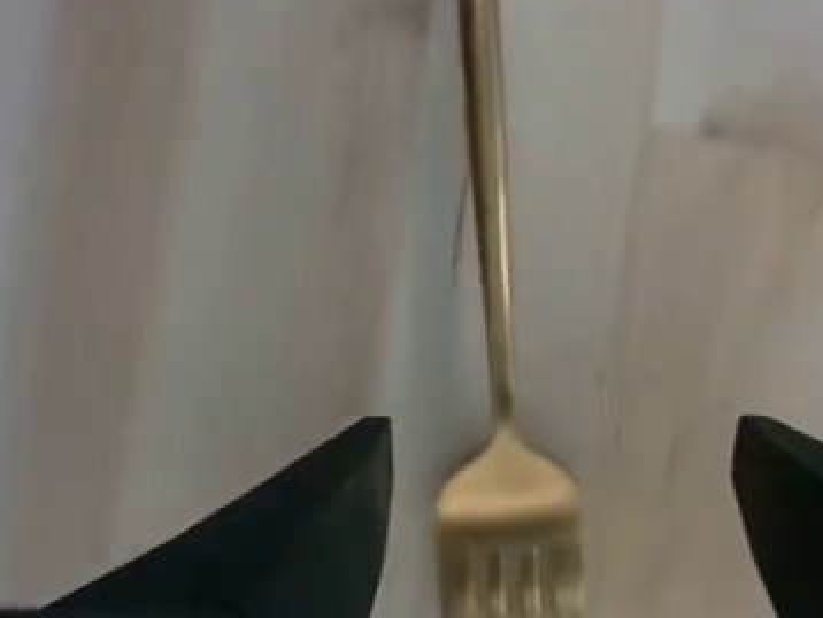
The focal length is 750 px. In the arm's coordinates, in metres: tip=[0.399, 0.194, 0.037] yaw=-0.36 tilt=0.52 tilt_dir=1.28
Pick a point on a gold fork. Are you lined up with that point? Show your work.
Gold fork: pixel (506, 501)
Spot straight below the gripper: (573, 454)
Gap right in the picture ≈ -0.013 m
Gap up in the picture ≈ -0.008 m
Picture right, in the arm's axes = (cos(yaw), sin(yaw)) = (cos(-0.36), sin(-0.36)) = (0.936, -0.352)
Picture up, in the arm's axes = (-sin(yaw), cos(yaw)) = (0.352, 0.936)
Move = gap right × picture right + gap up × picture up = -0.013 × (0.936, -0.352) + (-0.008) × (0.352, 0.936) = (-0.015, -0.003) m
Target = tip + move = (0.399, 0.194) + (-0.015, -0.003) = (0.384, 0.191) m
Length of the move = √((-0.015)² + (-0.003)²) = 0.015 m
Lined up (within 0.02 m)? 0.015 < 0.02, so yes
